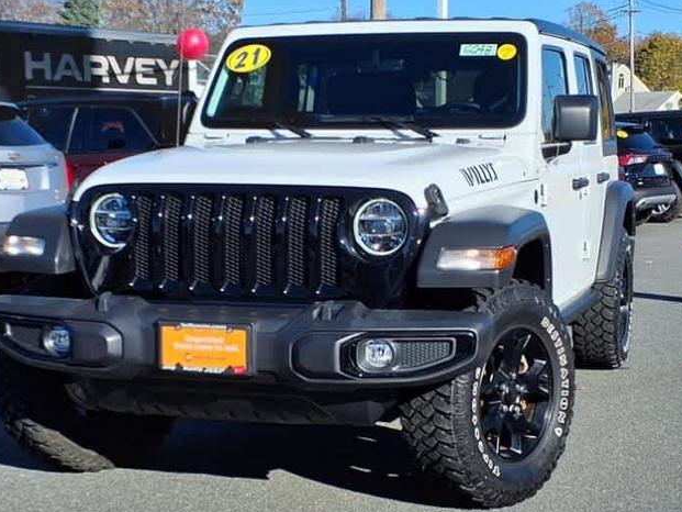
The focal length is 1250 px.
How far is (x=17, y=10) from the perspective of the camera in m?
72.3

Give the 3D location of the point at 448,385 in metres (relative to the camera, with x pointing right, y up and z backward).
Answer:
(0.39, -0.46, -4.48)

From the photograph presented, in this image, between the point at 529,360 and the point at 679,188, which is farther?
the point at 679,188

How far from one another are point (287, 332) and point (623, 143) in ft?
47.9

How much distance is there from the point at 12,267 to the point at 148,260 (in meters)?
0.62

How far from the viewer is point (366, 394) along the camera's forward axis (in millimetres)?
4440

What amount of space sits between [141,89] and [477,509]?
66.9ft

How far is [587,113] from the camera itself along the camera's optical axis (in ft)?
18.8

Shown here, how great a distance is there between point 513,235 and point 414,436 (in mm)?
822

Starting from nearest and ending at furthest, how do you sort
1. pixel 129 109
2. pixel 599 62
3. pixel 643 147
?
1. pixel 599 62
2. pixel 129 109
3. pixel 643 147

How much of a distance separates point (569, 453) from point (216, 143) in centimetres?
223

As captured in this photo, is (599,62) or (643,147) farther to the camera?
(643,147)

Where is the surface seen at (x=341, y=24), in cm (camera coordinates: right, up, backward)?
(0, 116, -633)

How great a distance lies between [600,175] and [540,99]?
4.78ft

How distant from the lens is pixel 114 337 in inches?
176

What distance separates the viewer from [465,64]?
19.6 ft

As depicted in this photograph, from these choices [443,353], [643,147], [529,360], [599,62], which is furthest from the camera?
[643,147]

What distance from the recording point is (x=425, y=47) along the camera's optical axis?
6.04 meters

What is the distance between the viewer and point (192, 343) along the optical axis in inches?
174

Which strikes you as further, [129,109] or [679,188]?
[679,188]

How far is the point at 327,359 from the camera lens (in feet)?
13.9

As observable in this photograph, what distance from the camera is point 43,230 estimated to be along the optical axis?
194 inches

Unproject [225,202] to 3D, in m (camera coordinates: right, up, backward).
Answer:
(-0.43, 0.20, -4.68)
